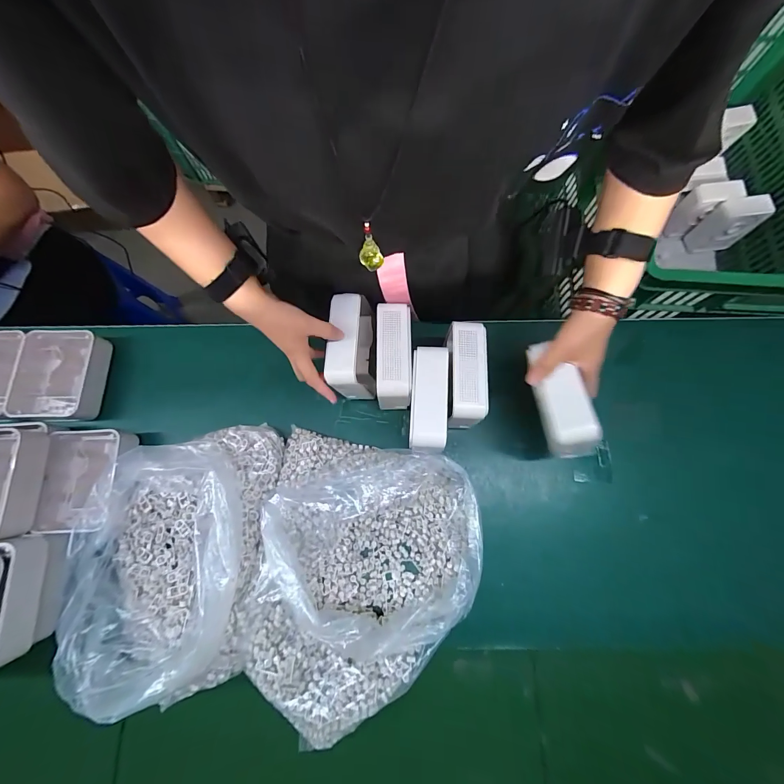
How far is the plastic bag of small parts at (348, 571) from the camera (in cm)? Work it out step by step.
Edges: (322, 441), (322, 750)
Actual size ≈ 35.3 cm
Apparent size = 750 - 441 = 309 px
Focal length ≈ 340 px
Distance = focal length · actual size / apparent size = 340 · 35.3 / 309 = 38.8 cm
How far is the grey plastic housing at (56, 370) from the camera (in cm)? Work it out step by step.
Edges: (9, 376), (107, 376)
Actual size ≈ 14.2 cm
Apparent size = 107 - 9 = 98 px
Distance = focal length · actual size / apparent size = 340 · 14.2 / 98 = 49.3 cm
